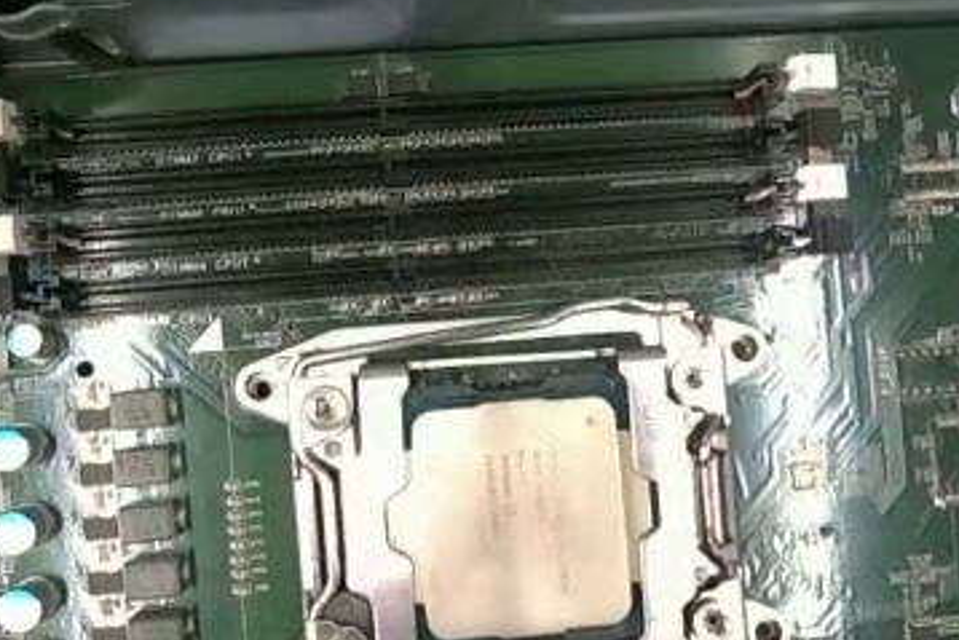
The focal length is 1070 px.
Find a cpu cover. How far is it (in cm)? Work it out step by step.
Location: (502, 344)
Edge pixels: (295, 533), (733, 494)
Size in the image = √((733 − 295)² + (533 − 494)²) = 440 px
Actual size ≈ 8.3 cm
Depth = focal length × actual size ÷ size in the image = 1070 × 8.3 ÷ 440 = 20.2 cm
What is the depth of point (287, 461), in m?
0.201
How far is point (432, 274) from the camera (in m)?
0.203
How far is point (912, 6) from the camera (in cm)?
20.8
